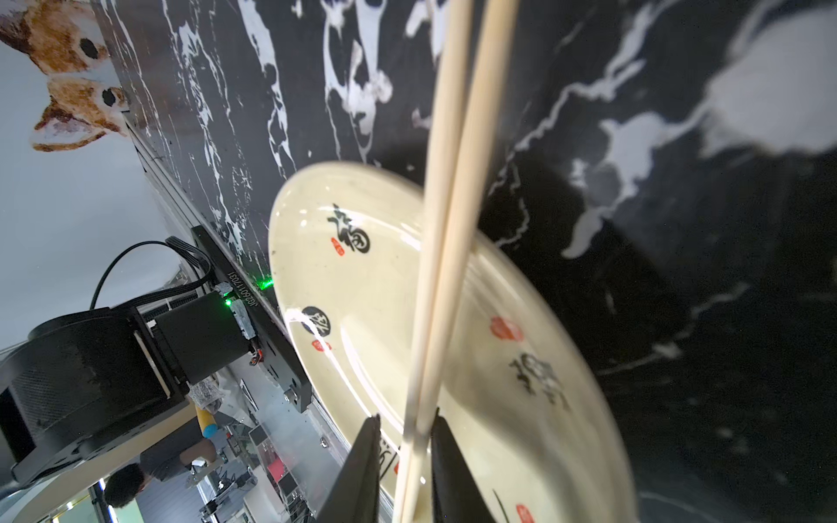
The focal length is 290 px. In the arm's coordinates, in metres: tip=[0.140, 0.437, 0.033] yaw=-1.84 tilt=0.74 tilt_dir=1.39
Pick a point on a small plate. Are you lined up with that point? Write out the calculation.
Small plate: at (521, 400)
Going straight down, the gripper lands at: (408, 432)
Gap right in the image ≈ 0.026 m
Gap up in the image ≈ 0.025 m
Image right, in the arm's axes = (cos(yaw), sin(yaw)) = (cos(-1.84), sin(-1.84)) = (-0.266, -0.964)
Image up, in the arm's axes = (-sin(yaw), cos(yaw)) = (0.964, -0.266)
Move = gap right × image right + gap up × image up = 0.026 × (-0.266, -0.964) + 0.025 × (0.964, -0.266) = (0.017, -0.032) m
Goal = tip + move = (0.140, 0.437) + (0.017, -0.032) = (0.157, 0.405) m
Length of the move = √(0.017² + (-0.032)²) = 0.036 m
Lined up (within 0.02 m)? 0.036 ≥ 0.02, so no
